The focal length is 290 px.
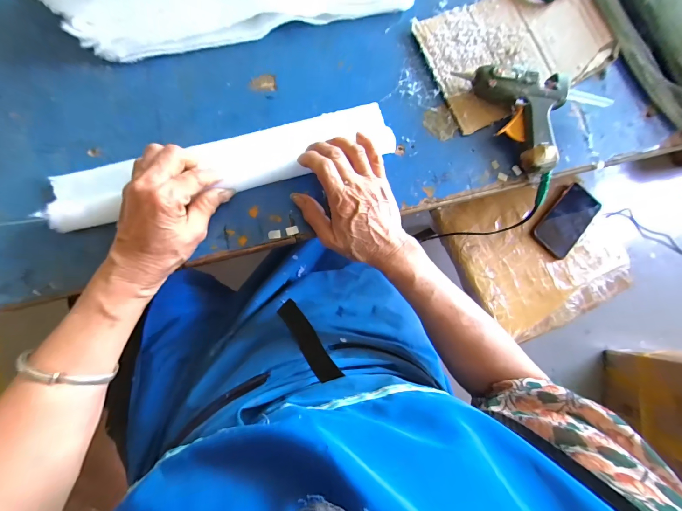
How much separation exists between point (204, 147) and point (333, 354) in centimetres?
25.2

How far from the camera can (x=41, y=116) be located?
0.915ft

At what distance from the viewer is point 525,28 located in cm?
36.6

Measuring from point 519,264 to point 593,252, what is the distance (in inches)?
6.45

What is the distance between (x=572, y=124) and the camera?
0.376m

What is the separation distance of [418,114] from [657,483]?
0.359m

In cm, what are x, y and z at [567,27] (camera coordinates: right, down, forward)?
(29.3, -29.6, 37.5)

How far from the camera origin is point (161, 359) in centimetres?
35.3

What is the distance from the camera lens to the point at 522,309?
1.824 feet

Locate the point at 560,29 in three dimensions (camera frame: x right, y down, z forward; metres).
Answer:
(0.283, -0.292, 0.374)

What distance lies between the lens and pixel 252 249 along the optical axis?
0.978 ft

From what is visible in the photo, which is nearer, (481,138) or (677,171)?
(481,138)

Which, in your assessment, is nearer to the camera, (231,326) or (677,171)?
(231,326)

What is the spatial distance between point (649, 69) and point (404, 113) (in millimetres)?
339

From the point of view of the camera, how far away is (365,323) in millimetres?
393

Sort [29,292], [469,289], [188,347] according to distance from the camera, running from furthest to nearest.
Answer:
[469,289], [188,347], [29,292]

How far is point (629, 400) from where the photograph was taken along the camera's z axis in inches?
37.36

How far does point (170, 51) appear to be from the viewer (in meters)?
0.300

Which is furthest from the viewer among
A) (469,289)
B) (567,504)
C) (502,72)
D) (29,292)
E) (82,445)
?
(469,289)

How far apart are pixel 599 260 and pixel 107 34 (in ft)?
2.749

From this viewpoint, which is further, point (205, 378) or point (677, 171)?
point (677, 171)

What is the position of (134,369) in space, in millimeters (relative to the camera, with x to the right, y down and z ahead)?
(-249, 138, 349)

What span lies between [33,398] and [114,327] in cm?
6.2
